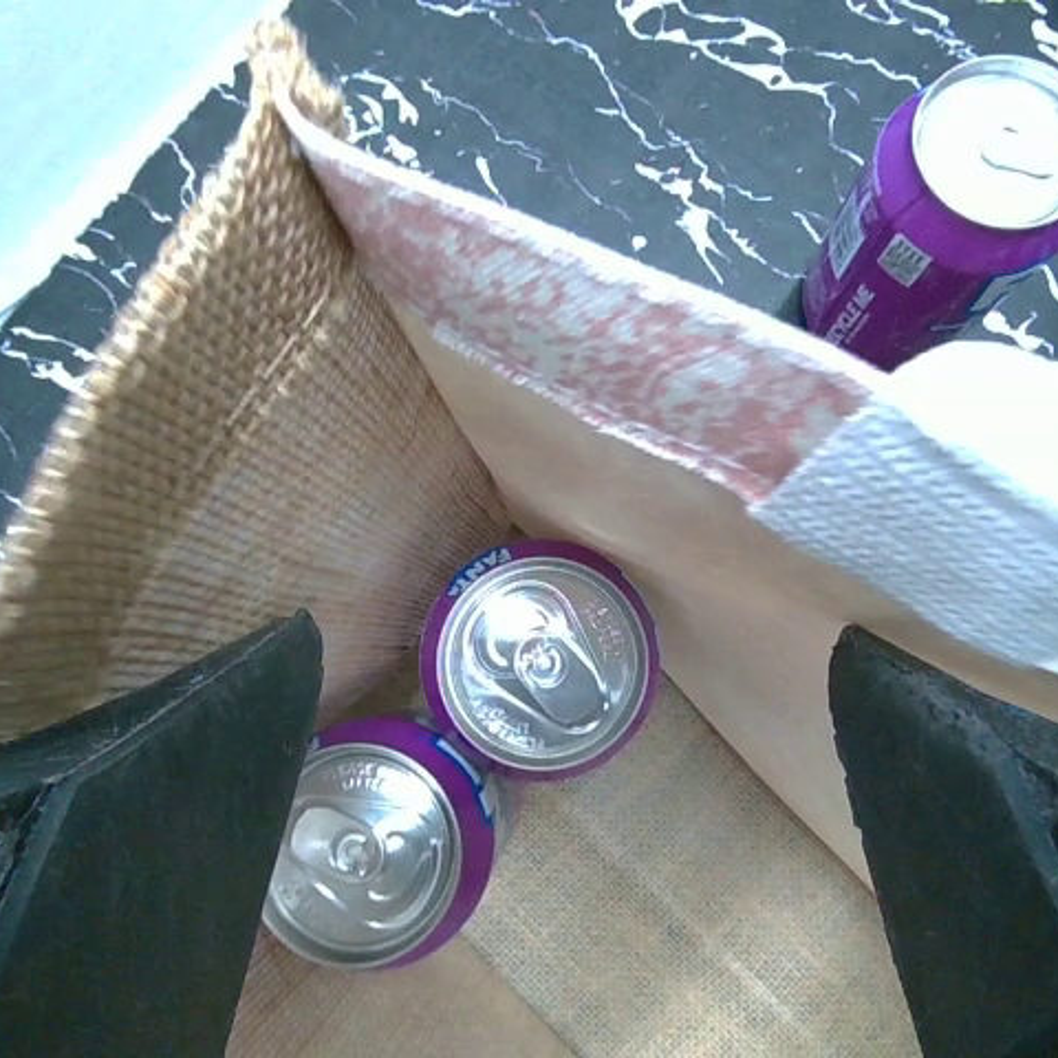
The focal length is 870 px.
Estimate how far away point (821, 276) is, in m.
0.320
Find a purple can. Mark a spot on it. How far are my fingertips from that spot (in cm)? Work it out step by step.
Where the fingertips would meet: at (568, 644), depth ≈ 14.9 cm
Purple can: at (970, 192), depth ≈ 24.3 cm
Forward = object depth - fingertip depth = 24.3 - 14.9 = 9.4 cm
Right of the fingertips ≈ 11.3 cm
Down from the fingertips ≈ -11.6 cm
Distance = √(forward² + right² + down²) = √(9.4² + 11.3² + (-11.6)²) = 18.7 cm
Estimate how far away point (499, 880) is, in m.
0.321
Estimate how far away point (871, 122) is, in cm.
37.1
